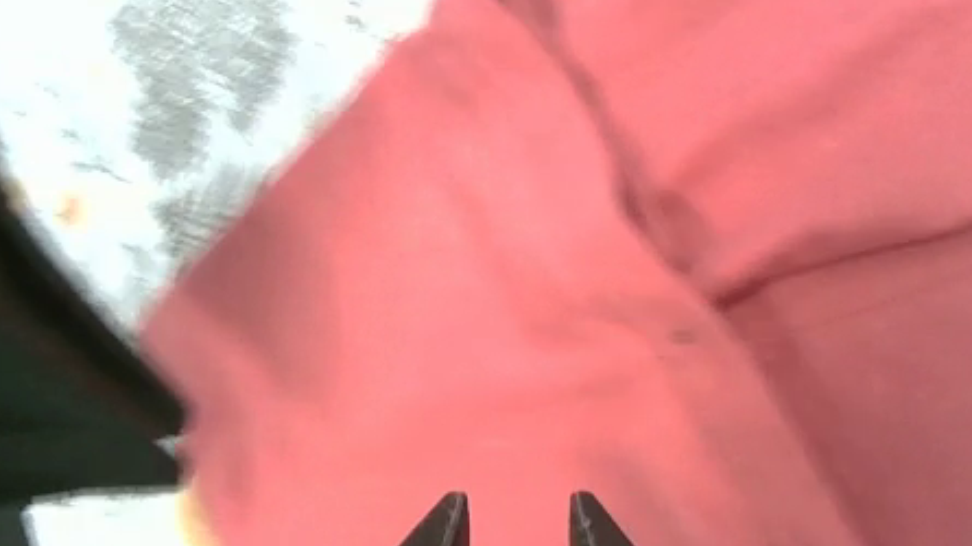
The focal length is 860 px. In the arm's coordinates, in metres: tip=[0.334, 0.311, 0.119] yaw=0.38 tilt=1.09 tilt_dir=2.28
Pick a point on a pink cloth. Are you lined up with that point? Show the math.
Pink cloth: at (769, 210)
Spot straight below the gripper: (714, 509)
Gap right in the image ≈ 0.018 m
Gap up in the image ≈ 0.081 m
Image right, in the arm's axes = (cos(yaw), sin(yaw)) = (cos(0.38), sin(0.38)) = (0.929, 0.371)
Image up, in the arm's axes = (-sin(yaw), cos(yaw)) = (-0.371, 0.929)
Move = gap right · image right + gap up · image up = 0.018 · (0.929, 0.371) + 0.081 · (-0.371, 0.929) = (-0.013, 0.082) m
Target = tip + move = (0.334, 0.311) + (-0.013, 0.082) = (0.321, 0.393) m
Length of the move = √((-0.013)² + 0.082²) = 0.083 m
Lined up (within 0.02 m)? 0.083 ≥ 0.02, so no
